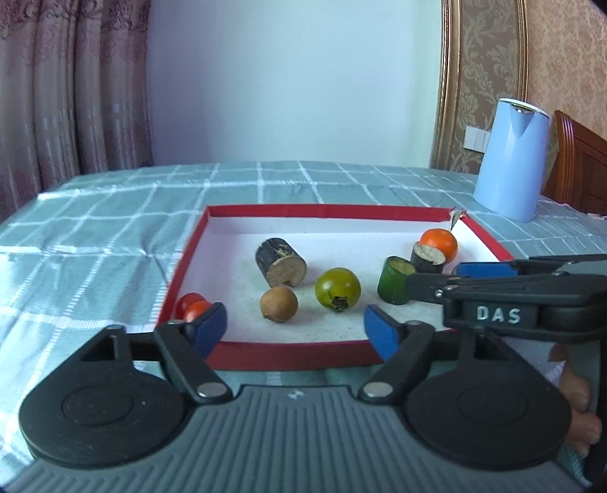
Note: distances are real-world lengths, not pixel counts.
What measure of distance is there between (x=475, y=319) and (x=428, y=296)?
0.141 feet

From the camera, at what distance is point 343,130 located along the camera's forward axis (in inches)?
41.27

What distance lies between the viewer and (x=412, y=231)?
33.0cm

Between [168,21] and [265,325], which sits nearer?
[265,325]

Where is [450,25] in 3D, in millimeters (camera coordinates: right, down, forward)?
(551, -766, 672)

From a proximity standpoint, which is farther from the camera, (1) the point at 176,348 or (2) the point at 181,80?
(2) the point at 181,80

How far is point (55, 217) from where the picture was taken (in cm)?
32.9

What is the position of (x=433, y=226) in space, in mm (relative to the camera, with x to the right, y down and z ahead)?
(177, -17, 332)

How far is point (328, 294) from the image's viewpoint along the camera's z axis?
0.202 meters

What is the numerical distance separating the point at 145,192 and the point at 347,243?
338 mm

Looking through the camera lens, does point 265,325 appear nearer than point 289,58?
Yes

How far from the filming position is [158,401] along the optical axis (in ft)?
0.169

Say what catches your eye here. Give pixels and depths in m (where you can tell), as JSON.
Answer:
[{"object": "checked green tablecloth", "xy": [95, 242], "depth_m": 0.276}, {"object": "brown longan", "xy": [279, 304], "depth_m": 0.189}, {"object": "light blue kettle", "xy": [510, 159], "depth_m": 0.403}, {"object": "wooden chair", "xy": [576, 167]}, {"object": "red-rimmed white tray", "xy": [288, 350], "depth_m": 0.149}, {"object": "dark sugarcane stub", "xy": [280, 261], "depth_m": 0.215}]

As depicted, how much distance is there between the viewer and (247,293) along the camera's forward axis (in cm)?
22.7

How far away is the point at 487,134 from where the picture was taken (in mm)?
848

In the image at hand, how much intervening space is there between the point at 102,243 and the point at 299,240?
233mm

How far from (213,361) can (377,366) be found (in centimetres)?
10.5

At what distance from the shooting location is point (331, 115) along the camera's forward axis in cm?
102.5
